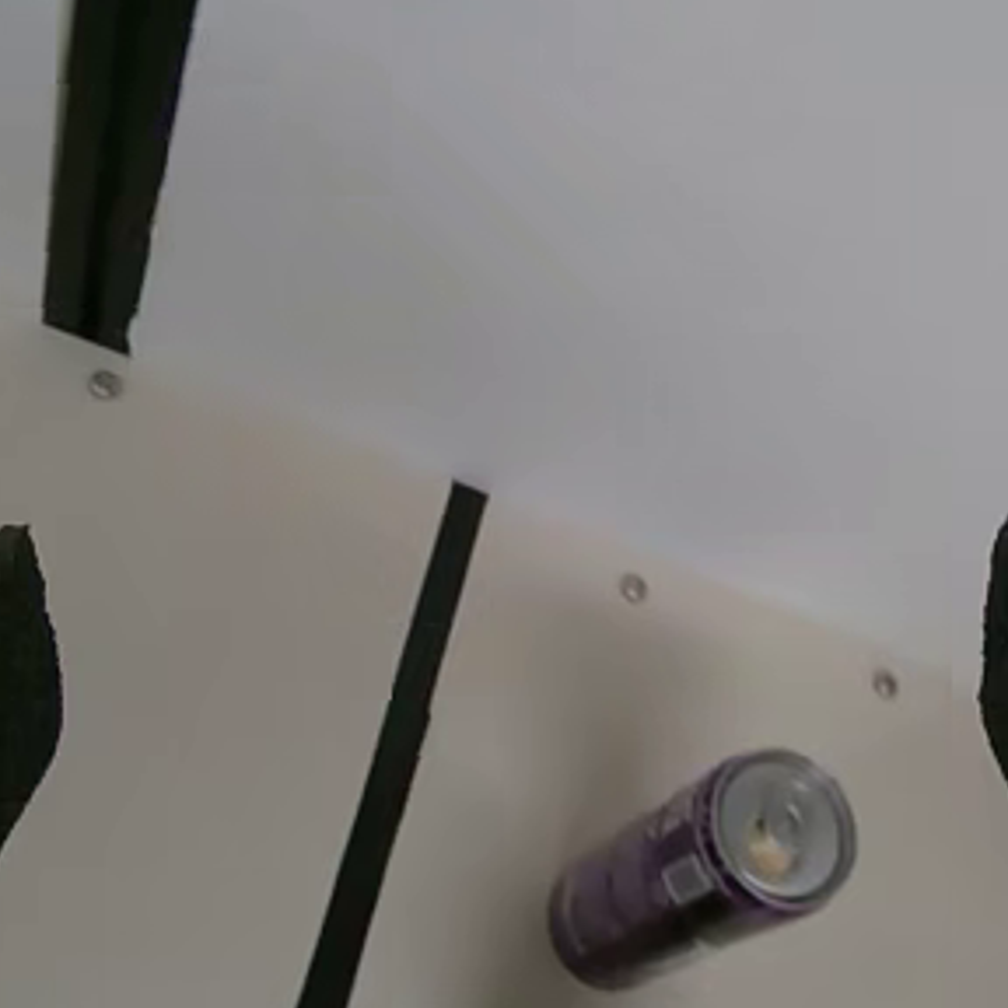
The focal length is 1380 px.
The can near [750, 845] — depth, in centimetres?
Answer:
44.8 centimeters.
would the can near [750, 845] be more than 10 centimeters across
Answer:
No.
